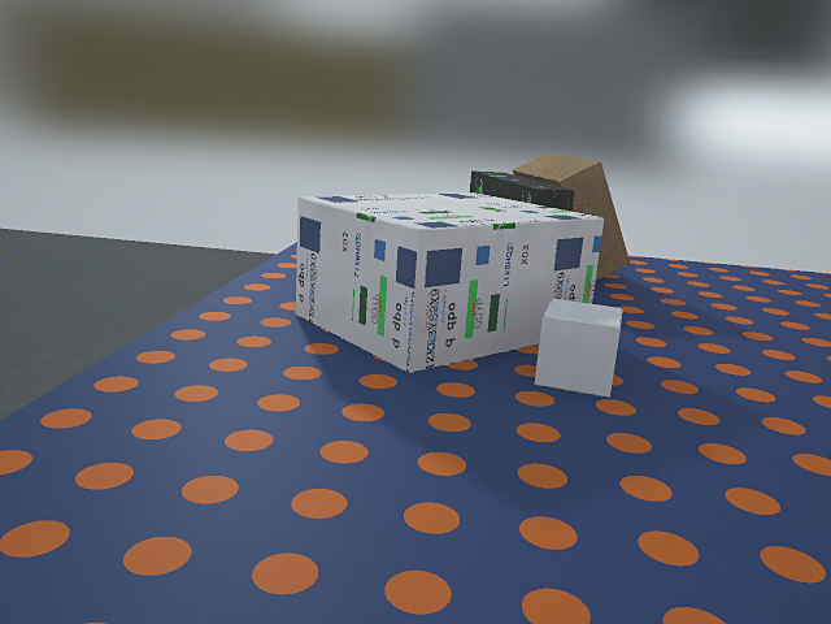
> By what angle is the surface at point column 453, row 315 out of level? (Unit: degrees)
90
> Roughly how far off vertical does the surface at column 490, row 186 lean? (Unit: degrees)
0
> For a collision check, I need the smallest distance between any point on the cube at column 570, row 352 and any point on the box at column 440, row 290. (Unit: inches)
1
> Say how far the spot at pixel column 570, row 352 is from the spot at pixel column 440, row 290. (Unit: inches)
3
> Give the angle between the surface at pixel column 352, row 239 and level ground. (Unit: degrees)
90
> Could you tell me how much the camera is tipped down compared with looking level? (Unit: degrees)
16
